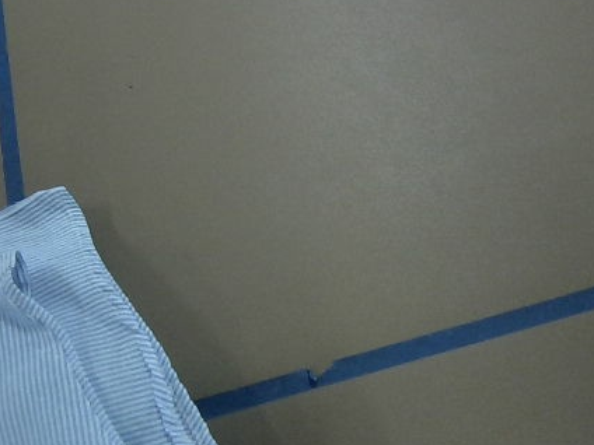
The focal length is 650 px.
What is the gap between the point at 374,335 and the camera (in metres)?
0.307

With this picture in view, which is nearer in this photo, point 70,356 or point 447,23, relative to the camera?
point 70,356

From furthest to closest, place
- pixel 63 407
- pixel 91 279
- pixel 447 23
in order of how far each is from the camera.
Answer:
pixel 447 23 → pixel 91 279 → pixel 63 407

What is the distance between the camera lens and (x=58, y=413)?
29.4 centimetres

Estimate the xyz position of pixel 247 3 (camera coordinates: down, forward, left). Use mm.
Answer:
(-133, 387, 30)

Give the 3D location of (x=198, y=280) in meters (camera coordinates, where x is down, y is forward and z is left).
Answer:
(0.029, 0.323, 0.049)

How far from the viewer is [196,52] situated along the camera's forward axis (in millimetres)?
377

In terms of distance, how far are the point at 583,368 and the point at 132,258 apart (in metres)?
0.220

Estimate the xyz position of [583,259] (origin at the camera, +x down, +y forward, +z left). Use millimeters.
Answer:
(18, 316, -136)

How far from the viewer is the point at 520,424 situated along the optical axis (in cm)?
28.9

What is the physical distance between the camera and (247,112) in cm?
35.9

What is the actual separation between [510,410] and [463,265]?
0.069 metres

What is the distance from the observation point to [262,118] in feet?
1.171

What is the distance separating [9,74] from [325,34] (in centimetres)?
19.0

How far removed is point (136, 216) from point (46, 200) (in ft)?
0.163

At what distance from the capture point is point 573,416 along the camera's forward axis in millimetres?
289

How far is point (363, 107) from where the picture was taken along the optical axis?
355mm

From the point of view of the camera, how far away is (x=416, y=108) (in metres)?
0.353

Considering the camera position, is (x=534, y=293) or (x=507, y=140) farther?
(x=507, y=140)

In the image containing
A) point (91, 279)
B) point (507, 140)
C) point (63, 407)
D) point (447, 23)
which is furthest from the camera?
point (447, 23)

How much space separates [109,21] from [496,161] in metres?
0.241

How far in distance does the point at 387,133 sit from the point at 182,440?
185 mm
